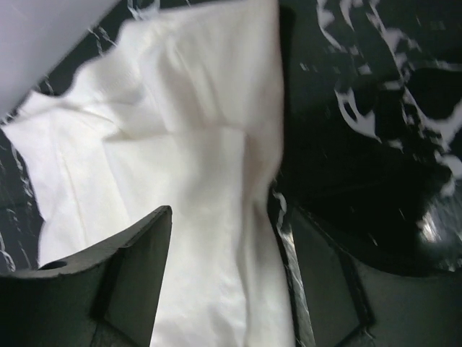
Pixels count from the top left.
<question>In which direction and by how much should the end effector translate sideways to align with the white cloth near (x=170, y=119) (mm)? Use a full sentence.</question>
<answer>The arm's lateral step to align the jaws with the white cloth is 33 millimeters left.</answer>
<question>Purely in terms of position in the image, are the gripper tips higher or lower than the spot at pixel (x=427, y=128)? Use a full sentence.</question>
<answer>In the image, the gripper tips appear lower than the spot at pixel (x=427, y=128).</answer>
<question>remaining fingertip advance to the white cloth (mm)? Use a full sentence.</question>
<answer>The approach depth from the fingertips to the white cloth is about 44 millimeters.</answer>
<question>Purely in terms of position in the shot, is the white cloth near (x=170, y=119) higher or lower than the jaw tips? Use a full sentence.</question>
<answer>In the shot, the white cloth near (x=170, y=119) appears higher than the jaw tips.</answer>
